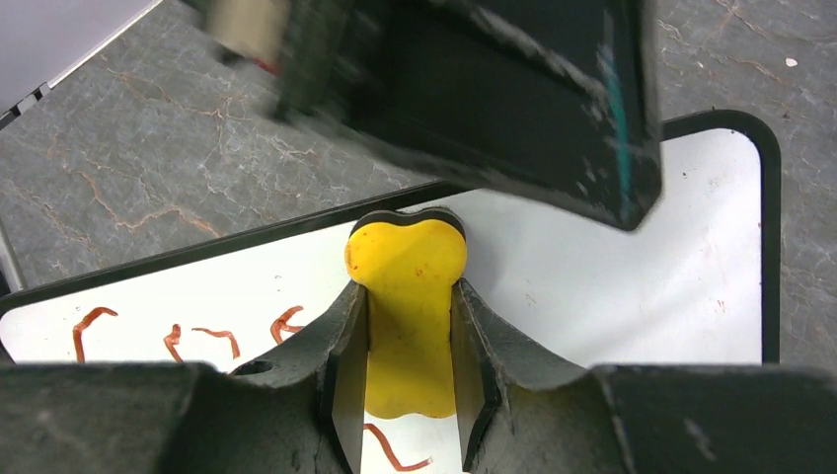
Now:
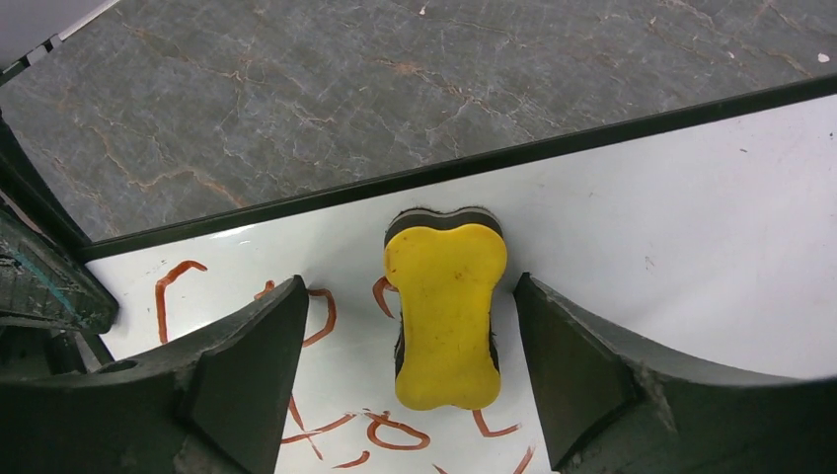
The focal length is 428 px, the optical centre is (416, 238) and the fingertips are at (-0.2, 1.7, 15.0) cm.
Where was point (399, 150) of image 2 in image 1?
[378, 178]
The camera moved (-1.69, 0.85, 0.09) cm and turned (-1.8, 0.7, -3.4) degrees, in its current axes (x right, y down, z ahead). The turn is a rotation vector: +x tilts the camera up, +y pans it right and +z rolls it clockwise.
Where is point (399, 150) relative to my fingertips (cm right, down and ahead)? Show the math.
Match in image 1: (378, 178)
Lens distortion: small
With the camera's turn undone = (378, 178) rotated by (1.8, -0.7, 3.4) degrees = (377, 162)
Disparity in x = 377 − 399 = -22 px
Pixels from centre = 377 − 416 = -39 px
Depth = (focal length × move right − pixels from centre × move ahead) ÷ disparity = (428 × (-1.69) − (-39) × 0.09) ÷ (-22) = (-723.32 − (-3.51)) ÷ (-22) = -719.81 ÷ (-22) = 32.7 cm
Right of the camera = (x − centre x) × depth ÷ focal length = (399 − 416) × 32.7 ÷ 428 = -1.3 cm
Down from the camera = (y − centre y) × depth ÷ focal length = (150 − 238) × 32.7 ÷ 428 = -6.7 cm
Offset = (right, down, depth) − fingertips = (-1.3, -6.7, 32.7) − (-0.2, 1.7, 15.0) = (-1.1, -8.4, 17.7) cm
Would closing now pinch that exact spot? no
